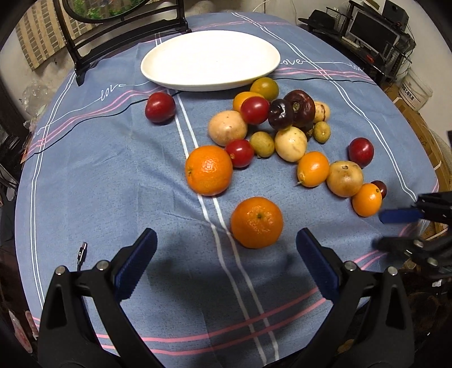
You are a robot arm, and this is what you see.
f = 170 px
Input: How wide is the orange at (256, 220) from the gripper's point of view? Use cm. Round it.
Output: 4 cm
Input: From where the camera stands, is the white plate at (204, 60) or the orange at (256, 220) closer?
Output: The orange
